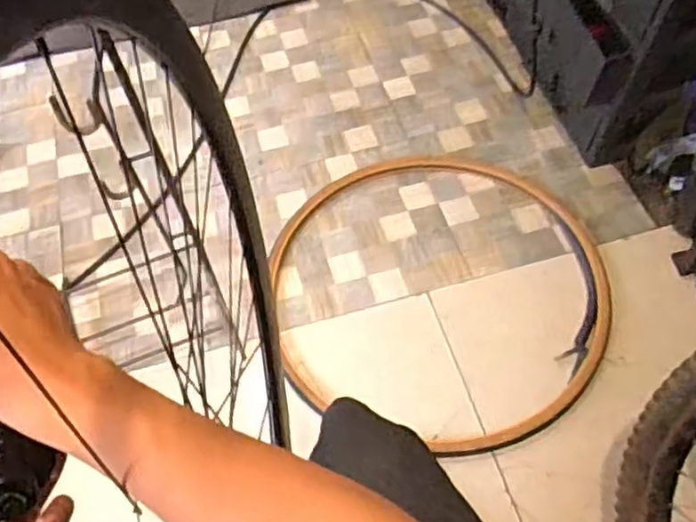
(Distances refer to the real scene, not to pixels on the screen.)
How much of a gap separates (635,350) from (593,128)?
519 mm

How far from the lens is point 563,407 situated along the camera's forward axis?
3.859 ft

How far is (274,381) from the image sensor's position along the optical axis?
2.208 ft

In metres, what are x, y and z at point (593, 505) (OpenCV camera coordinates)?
(0.393, 0.392, 1.102)

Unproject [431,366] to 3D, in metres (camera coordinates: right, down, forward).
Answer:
(0.154, 0.195, 1.260)

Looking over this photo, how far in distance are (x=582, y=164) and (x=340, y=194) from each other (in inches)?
21.45

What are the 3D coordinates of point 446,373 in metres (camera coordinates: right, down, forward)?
(0.180, 0.204, 1.246)

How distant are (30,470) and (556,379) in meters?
0.949

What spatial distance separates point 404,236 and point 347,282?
0.162 m

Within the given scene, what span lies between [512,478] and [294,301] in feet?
1.698

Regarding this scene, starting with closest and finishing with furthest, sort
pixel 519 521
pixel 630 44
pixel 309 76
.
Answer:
pixel 519 521, pixel 630 44, pixel 309 76

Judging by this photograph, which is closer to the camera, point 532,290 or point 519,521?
point 519,521

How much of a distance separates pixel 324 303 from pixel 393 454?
70.3cm

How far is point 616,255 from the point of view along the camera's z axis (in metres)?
1.345

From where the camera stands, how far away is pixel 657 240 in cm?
138.5

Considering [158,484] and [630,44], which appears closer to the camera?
[158,484]

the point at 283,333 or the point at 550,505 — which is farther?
the point at 283,333

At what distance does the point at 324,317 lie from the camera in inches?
52.27

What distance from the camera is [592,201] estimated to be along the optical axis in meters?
1.493

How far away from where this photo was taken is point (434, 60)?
5.560 ft

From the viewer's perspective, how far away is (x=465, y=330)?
4.236ft

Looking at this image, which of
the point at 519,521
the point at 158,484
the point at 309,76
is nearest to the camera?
the point at 158,484

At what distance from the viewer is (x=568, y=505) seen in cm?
110.5
